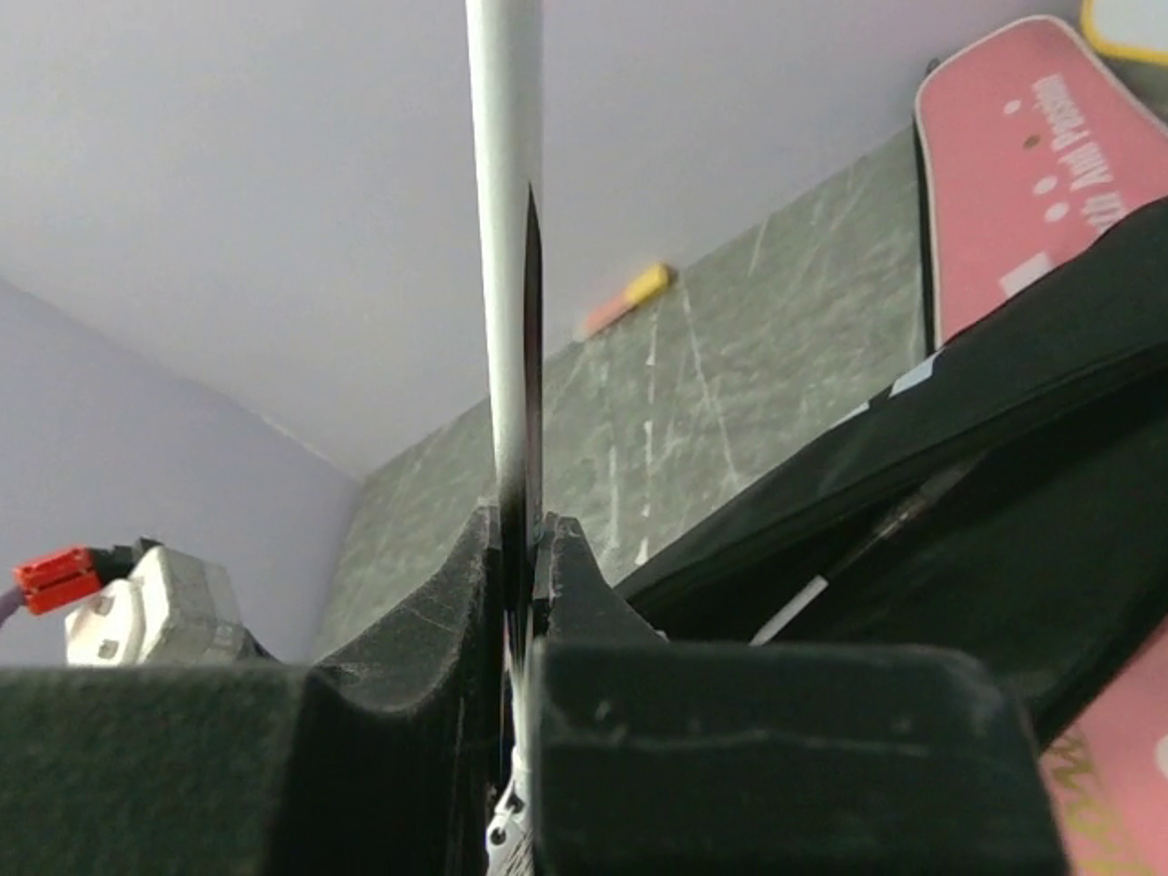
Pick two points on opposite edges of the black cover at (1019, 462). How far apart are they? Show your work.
Real size ~ 13.2 cm
Opposite edges: (941, 353), (1145, 637)
Apparent size = sqrt((1145 - 941)**2 + (637 - 353)**2) = 350 px
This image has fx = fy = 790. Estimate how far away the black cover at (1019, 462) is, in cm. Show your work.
Distance from the camera = focal length * real size / apparent size = 790 * 13.2 / 350 = 29.8 cm
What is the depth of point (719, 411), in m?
0.593
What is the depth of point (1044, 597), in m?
0.312
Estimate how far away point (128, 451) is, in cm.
86.5
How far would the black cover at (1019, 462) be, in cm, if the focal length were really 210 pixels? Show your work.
Distance from the camera = focal length * real size / apparent size = 210 * 13.2 / 350 = 7.9 cm
